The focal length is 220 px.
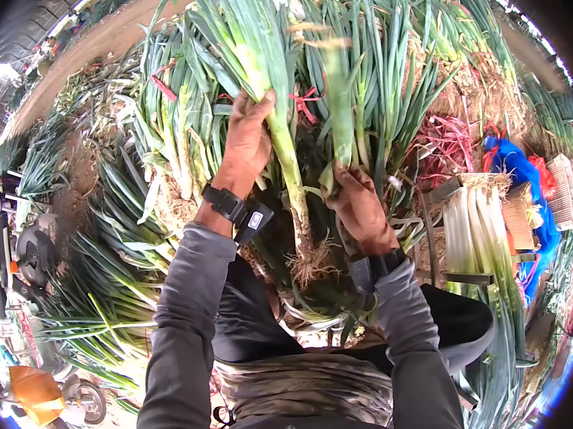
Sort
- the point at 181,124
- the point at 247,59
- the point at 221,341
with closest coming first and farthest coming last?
the point at 247,59
the point at 221,341
the point at 181,124

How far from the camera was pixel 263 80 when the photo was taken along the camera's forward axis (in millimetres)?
297

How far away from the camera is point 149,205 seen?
70.0 centimetres

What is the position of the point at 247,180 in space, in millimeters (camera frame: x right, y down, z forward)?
(-59, -51, 326)

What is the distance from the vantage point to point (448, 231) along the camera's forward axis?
21.74 inches

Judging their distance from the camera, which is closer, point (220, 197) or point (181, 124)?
point (220, 197)

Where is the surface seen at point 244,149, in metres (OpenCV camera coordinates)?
(-0.060, -0.094, 0.304)

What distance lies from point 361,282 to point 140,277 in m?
0.87

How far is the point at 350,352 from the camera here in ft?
1.61

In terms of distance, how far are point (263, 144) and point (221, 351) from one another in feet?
1.26

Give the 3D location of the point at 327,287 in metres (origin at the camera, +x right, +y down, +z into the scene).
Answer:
(0.133, 0.230, 0.663)

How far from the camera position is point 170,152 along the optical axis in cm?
59.9

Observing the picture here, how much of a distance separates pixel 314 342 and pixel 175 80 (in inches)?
40.85

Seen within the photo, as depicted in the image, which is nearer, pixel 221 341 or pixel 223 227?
pixel 223 227

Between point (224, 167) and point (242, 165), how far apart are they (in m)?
0.03

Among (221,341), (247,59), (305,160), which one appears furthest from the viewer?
(305,160)

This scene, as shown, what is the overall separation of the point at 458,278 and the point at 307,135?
28.68 inches

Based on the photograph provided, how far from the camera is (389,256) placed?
32.0cm

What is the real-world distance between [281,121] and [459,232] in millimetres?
573

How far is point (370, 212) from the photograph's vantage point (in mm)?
323

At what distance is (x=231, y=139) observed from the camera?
306mm

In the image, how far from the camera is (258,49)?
263 millimetres

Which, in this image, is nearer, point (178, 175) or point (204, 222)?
point (204, 222)
